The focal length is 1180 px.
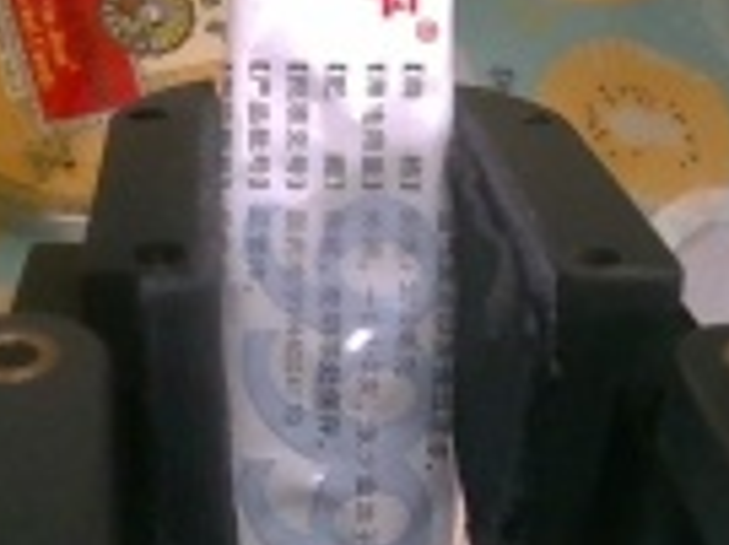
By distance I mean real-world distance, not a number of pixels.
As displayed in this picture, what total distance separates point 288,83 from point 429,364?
0.084 feet

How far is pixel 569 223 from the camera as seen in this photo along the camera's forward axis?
0.282 feet

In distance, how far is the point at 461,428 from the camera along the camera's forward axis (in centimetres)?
9.8

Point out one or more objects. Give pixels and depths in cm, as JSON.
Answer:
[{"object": "white ointment tube", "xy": [332, 159], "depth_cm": 9.0}]

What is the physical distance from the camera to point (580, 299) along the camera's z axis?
80mm

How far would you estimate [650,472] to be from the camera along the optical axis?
85 millimetres

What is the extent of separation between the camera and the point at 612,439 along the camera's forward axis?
3.36 inches

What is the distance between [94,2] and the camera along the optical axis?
0.687 feet

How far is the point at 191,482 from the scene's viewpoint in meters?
0.084

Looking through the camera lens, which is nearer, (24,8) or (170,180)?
(170,180)

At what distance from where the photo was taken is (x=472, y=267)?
9.4 cm

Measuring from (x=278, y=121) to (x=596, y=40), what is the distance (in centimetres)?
18.8

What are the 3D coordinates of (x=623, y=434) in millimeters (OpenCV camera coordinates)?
(18, 12, 85)

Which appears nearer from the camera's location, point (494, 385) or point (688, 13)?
point (494, 385)

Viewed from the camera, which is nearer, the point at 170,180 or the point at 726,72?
the point at 170,180

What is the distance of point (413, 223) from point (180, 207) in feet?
0.061

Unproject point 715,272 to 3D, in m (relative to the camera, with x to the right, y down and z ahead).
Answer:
(0.072, 0.000, 0.252)

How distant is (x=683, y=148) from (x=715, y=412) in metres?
0.192
